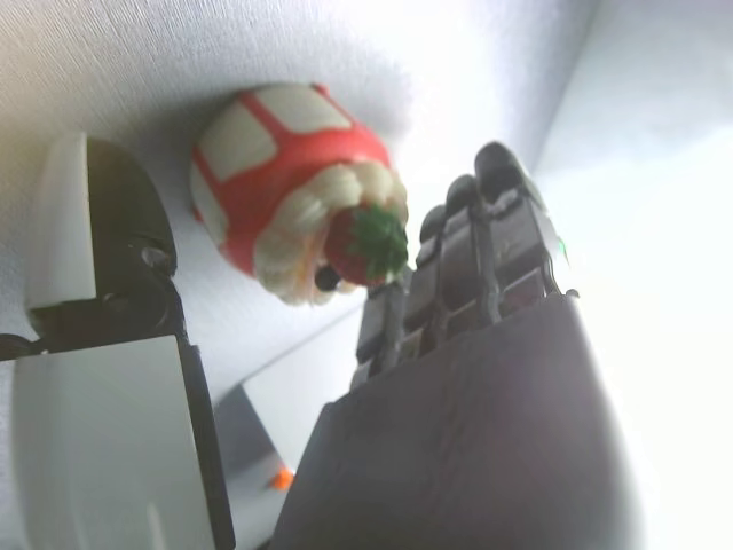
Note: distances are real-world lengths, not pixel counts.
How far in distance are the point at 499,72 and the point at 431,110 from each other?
0.143 feet

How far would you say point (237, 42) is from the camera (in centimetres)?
10.6

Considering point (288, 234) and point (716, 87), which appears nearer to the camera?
point (288, 234)

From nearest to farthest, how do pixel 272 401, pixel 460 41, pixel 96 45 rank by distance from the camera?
pixel 96 45 → pixel 460 41 → pixel 272 401

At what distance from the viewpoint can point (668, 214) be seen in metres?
0.21

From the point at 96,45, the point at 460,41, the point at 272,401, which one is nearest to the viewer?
the point at 96,45

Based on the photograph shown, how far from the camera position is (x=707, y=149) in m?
0.17

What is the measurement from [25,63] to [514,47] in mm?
182

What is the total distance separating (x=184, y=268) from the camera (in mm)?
151

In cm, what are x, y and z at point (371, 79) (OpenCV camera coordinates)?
(-0.8, -8.0, 14.2)

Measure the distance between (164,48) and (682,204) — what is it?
9.49 inches

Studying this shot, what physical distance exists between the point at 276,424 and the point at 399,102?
0.18 meters

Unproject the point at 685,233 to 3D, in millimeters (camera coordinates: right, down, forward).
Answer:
(167, -34, 212)

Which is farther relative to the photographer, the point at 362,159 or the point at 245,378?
the point at 245,378

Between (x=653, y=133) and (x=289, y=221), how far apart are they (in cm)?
19.7

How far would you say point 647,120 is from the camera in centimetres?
19.3

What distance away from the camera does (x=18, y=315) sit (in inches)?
4.79

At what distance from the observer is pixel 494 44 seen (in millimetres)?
168

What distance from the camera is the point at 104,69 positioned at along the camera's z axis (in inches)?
3.62

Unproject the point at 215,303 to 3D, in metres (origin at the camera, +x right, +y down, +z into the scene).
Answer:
(-0.082, 0.005, 0.175)

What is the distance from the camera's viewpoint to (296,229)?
104 millimetres

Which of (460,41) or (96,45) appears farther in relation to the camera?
(460,41)

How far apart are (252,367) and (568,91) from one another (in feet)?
0.85
